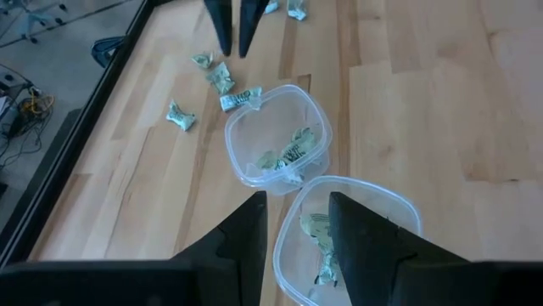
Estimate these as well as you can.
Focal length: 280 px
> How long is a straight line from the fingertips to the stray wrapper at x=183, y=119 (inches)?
The straight-line distance between the gripper tips and the stray wrapper at x=183, y=119 is 11.1 inches.
